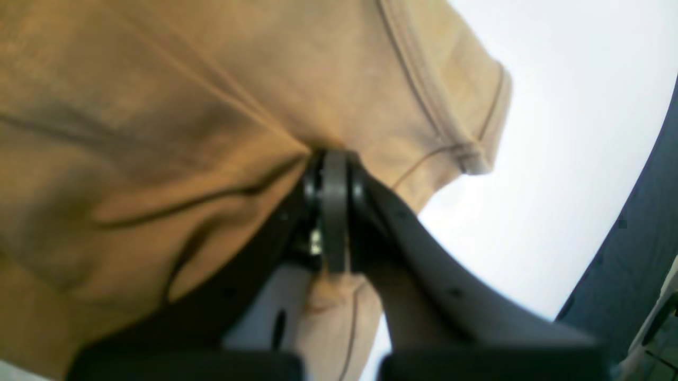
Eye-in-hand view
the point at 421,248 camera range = 2.7 inches
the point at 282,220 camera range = 3.2 inches
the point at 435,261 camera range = 2.6 inches
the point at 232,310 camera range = 2.1 inches
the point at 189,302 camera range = 2.2 inches
